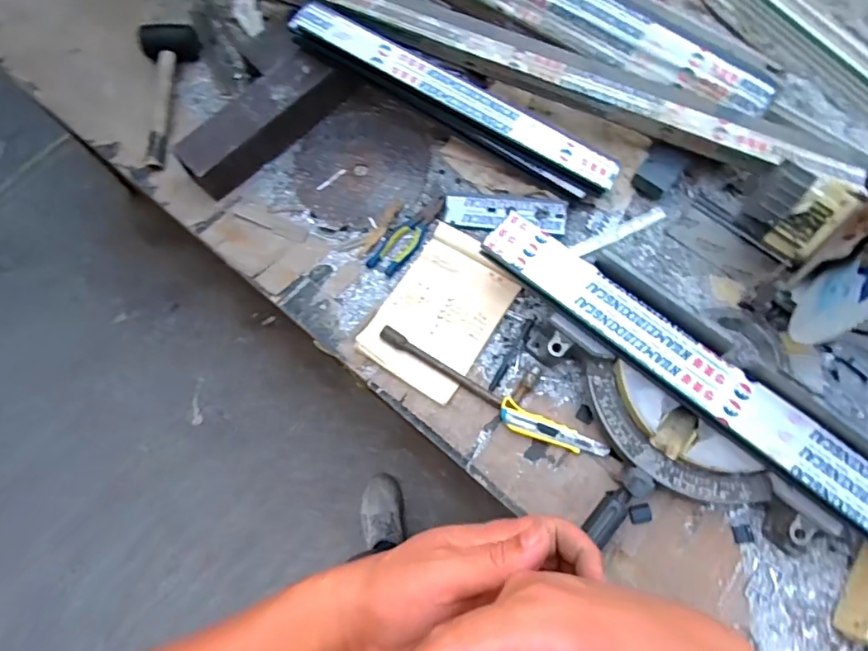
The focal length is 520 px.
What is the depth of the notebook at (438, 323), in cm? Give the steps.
Opposite edges: (479, 242), (389, 371)
Real size across the line of sight ~ 25.7 cm
Apparent size = sqrt((479 - 389)**2 + (371 - 242)**2) = 157 px
Depth = focal length * real size / apparent size = 520 * 25.7 / 157 = 85.1 cm
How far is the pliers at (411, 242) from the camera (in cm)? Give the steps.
Opposite edges: (442, 195), (371, 269)
Real size across the line of sight ~ 18.0 cm
Apparent size = sqrt((442 - 371)**2 + (269 - 195)**2) = 103 px
Depth = focal length * real size / apparent size = 520 * 18.0 / 103 = 90.9 cm
